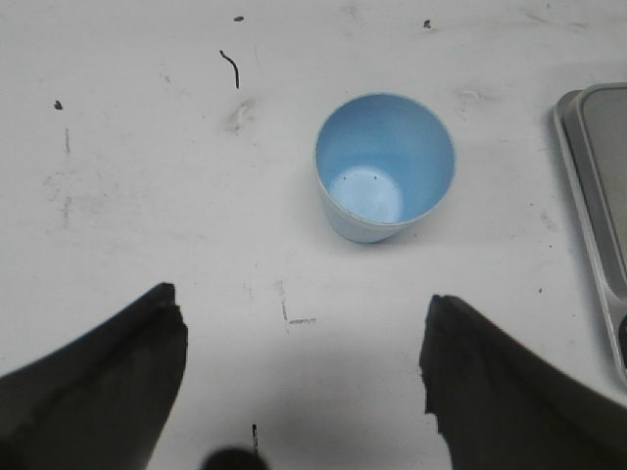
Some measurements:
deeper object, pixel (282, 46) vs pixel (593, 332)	pixel (282, 46)
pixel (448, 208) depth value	33 centimeters
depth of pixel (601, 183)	30 centimeters
